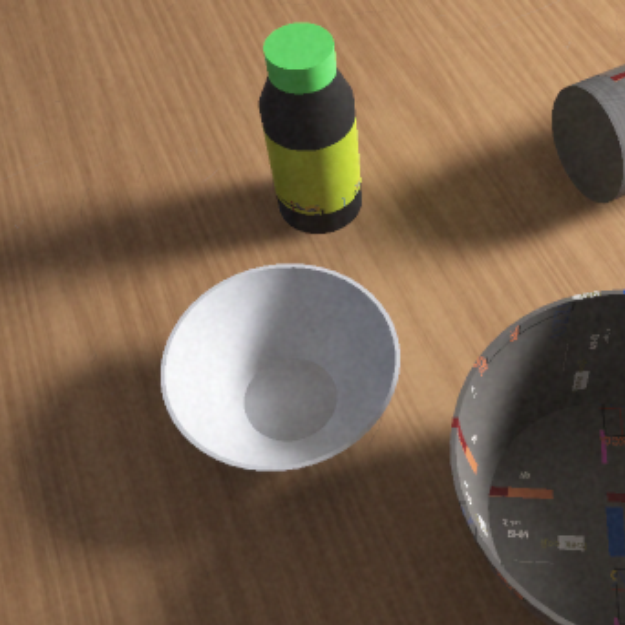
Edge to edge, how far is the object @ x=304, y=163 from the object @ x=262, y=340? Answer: ~46 millimetres
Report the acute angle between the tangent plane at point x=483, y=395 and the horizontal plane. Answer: ~77°
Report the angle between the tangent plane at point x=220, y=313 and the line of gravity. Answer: ~37°
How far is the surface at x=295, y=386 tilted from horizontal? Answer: ~0°
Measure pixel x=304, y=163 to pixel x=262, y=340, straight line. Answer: ~83 millimetres
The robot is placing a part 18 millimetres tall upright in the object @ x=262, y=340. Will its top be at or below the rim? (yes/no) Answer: yes
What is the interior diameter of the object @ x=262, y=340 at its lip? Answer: ~95 millimetres
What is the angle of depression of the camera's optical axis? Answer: ~56°
